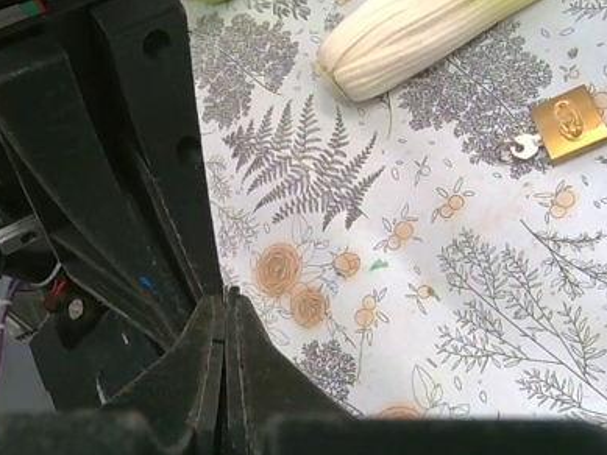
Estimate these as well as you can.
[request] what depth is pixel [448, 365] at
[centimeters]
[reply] Estimated at 36.1 centimeters.
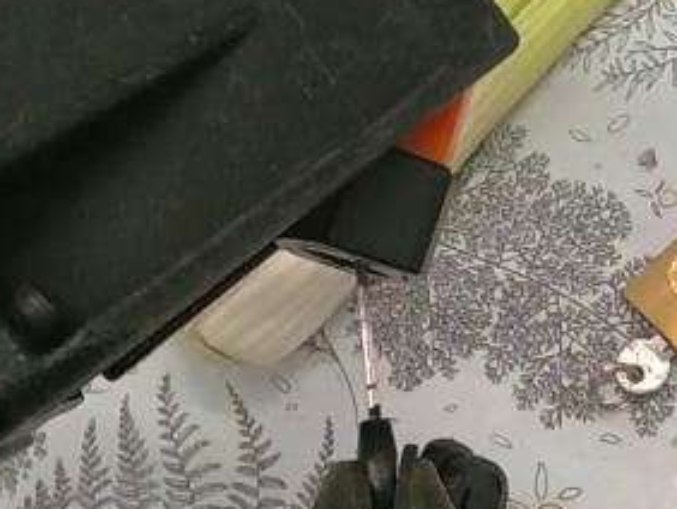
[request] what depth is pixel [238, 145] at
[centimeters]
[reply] Estimated at 12.1 centimeters.
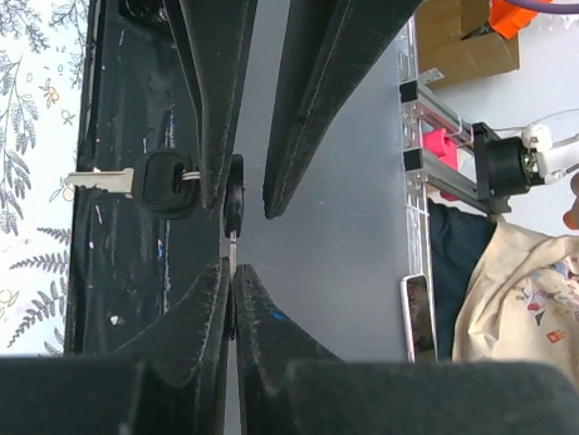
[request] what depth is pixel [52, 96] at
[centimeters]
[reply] Estimated at 29.6 centimeters.
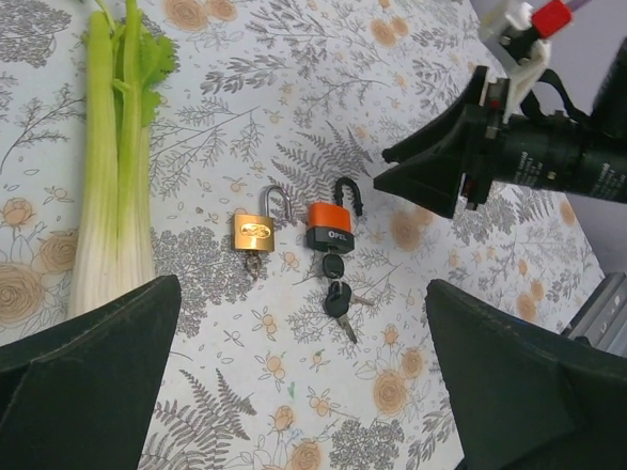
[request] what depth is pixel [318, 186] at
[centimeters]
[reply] Estimated at 42.2 centimeters.
